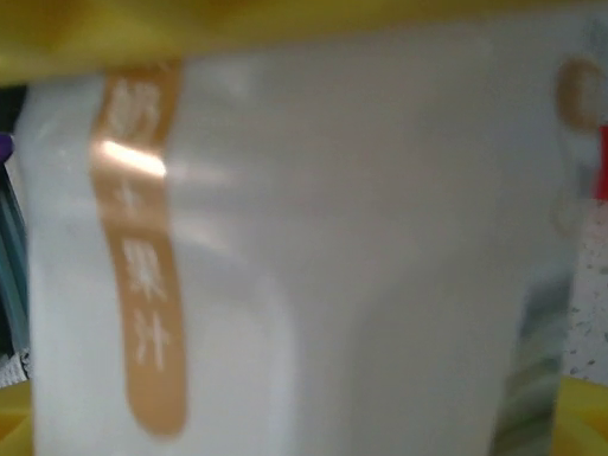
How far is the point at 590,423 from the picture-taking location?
0.072m

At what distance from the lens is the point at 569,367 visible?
0.599 feet

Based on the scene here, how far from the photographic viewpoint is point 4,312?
1.243ft

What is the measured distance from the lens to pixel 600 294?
186 mm

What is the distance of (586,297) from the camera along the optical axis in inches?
7.41

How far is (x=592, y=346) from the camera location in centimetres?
18.2

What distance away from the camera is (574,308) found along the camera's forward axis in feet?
0.621

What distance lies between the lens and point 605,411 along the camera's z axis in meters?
0.073
